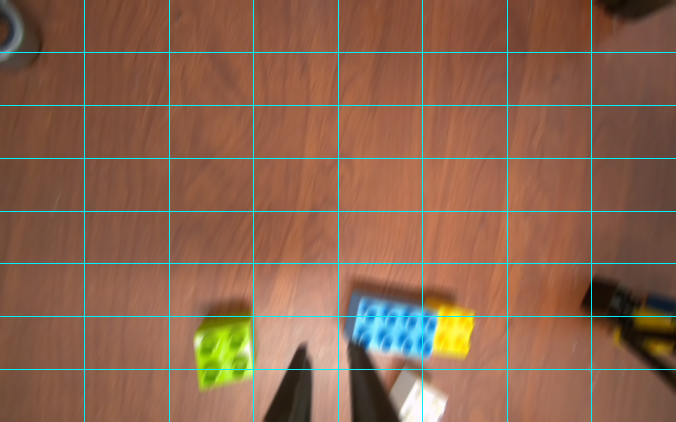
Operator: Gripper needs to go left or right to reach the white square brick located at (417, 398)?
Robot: Right
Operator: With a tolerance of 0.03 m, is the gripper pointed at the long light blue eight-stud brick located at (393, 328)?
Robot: Nope
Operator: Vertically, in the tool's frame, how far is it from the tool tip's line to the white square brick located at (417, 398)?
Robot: Down by 0.099 m
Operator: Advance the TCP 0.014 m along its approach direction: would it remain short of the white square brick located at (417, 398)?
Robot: Yep
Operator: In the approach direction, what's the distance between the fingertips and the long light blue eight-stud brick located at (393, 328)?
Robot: 0.052 m
